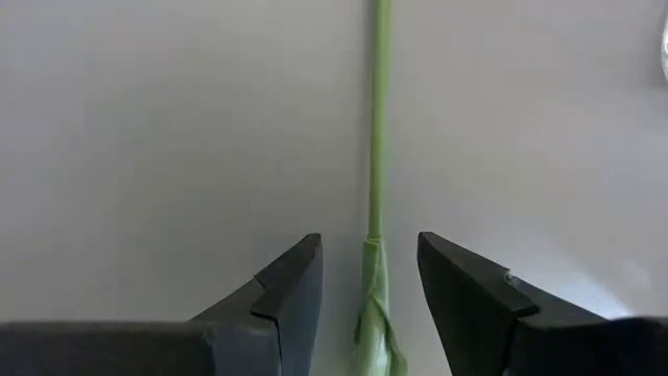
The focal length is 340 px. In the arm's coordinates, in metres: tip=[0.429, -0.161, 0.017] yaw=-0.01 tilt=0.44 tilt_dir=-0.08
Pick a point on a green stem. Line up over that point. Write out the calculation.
Green stem: at (379, 157)
Where the gripper would land: (345, 228)
Gap right in the image ≈ 0.014 m
Gap up in the image ≈ 0.025 m
Image right, in the arm's axes = (cos(yaw), sin(yaw)) = (cos(-0.01), sin(-0.01)) = (1.000, -0.010)
Image up, in the arm's axes = (-sin(yaw), cos(yaw)) = (0.010, 1.000)
Move = gap right × image right + gap up × image up = 0.014 × (1.000, -0.010) + 0.025 × (0.010, 1.000) = (0.014, 0.025) m
Goal = tip + move = (0.429, -0.161) + (0.014, 0.025) = (0.443, -0.136) m
Length of the move = √(0.014² + 0.025²) = 0.029 m
Already lined up (within 0.02 m)? 0.029 ≥ 0.02, so no
